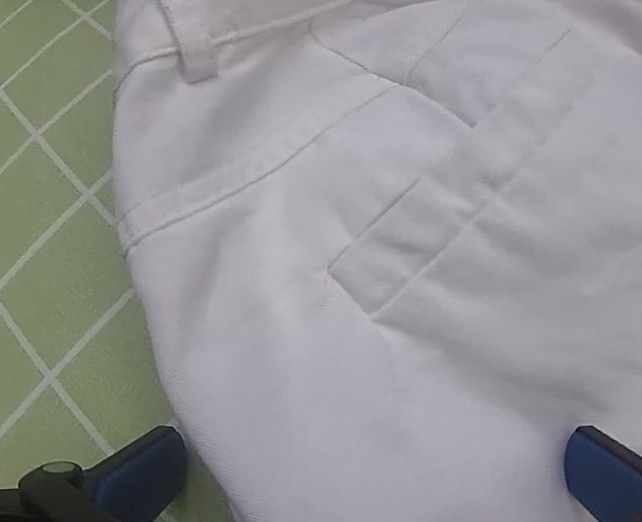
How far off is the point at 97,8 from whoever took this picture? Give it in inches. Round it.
~8 inches

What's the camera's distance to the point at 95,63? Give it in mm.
~203 millimetres

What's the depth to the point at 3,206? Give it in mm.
~183 millimetres

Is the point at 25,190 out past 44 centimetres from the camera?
No

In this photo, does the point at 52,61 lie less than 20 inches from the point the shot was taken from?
Yes

